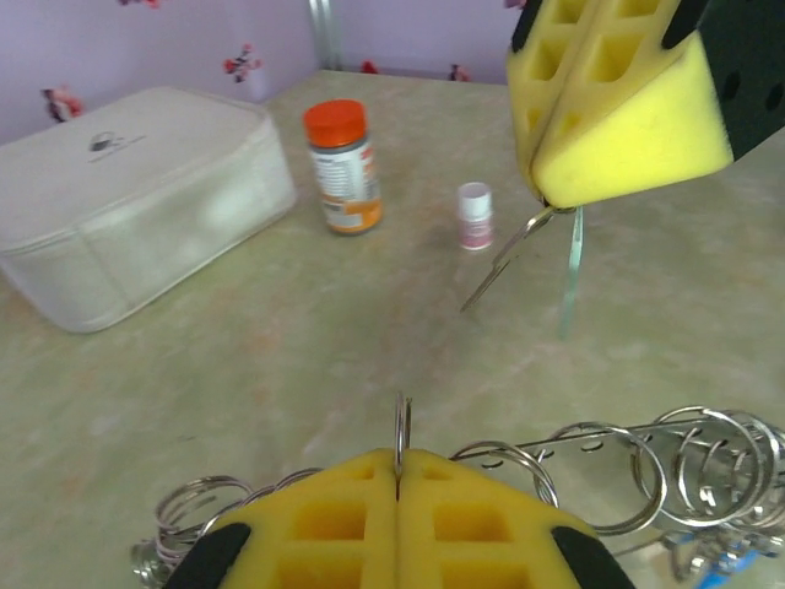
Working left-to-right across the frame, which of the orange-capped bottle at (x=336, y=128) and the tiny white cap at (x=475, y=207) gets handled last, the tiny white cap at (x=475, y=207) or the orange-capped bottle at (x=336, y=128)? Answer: the tiny white cap
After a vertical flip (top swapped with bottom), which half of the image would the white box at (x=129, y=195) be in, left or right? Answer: left
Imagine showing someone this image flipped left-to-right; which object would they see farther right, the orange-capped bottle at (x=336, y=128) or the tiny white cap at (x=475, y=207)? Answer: the orange-capped bottle
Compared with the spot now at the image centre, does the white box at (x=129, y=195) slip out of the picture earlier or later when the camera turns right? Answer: earlier
